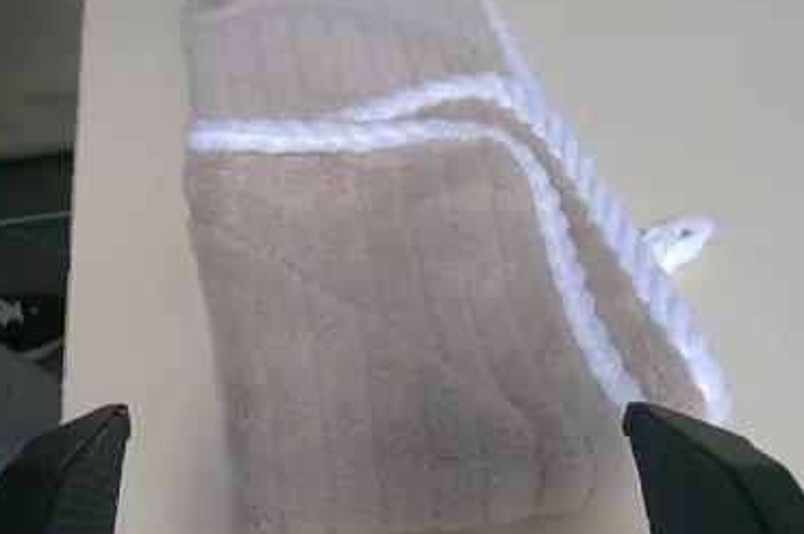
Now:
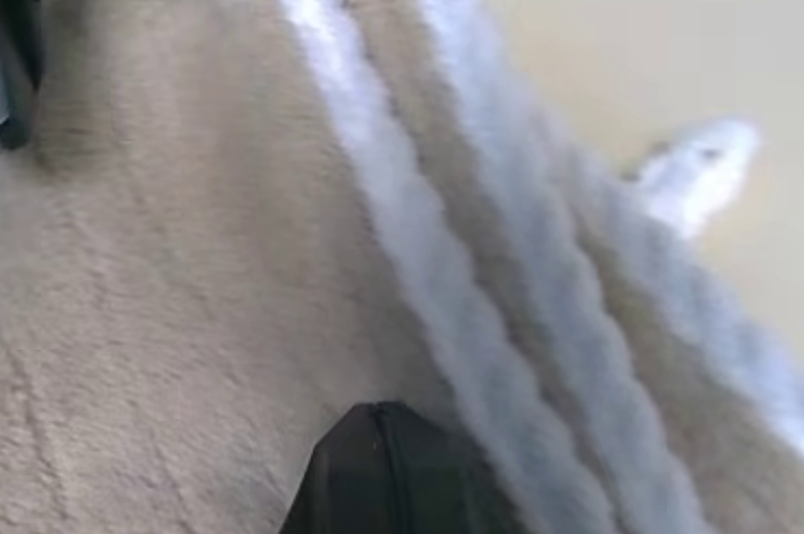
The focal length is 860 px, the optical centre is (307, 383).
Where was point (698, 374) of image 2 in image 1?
[669, 336]
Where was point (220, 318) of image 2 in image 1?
[426, 261]
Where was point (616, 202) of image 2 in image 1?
[645, 249]
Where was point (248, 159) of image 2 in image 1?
[451, 183]
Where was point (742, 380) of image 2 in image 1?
[689, 343]
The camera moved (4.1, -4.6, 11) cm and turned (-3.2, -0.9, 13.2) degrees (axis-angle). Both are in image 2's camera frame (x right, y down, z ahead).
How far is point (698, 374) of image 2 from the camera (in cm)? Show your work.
Match in image 1: (669, 336)
Lens distortion: small
Corrected for the turn = (669, 336) rotated by (3.2, 0.9, -13.2) degrees = (661, 203)
Parallax in y = 203 - 374 = -171 px
Pixels from centre = 203 - 383 = -180 px
Depth = (focal length * move down - pixels from centre * move ahead) / parallax = (860 * (-4.6) - (-180) * 11) / (-171) = (-3956 - (-1980)) / (-171) = -1976 / (-171) = 11.6 cm
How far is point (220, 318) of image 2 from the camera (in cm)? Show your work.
Match in image 1: (426, 261)
Lens distortion: small
Corrected for the turn = (426, 261) rotated by (3.2, 0.9, -13.2) degrees = (404, 186)
Parallax in x = 404 - 220 = 184 px
Pixels from centre = 404 - 307 = 97 px
Depth = (focal length * move right - pixels from centre * move ahead) / parallax = (860 * 4.1 - 97 * 11) / 184 = (3526 - 1067) / 184 = 2459 / 184 = 13.4 cm
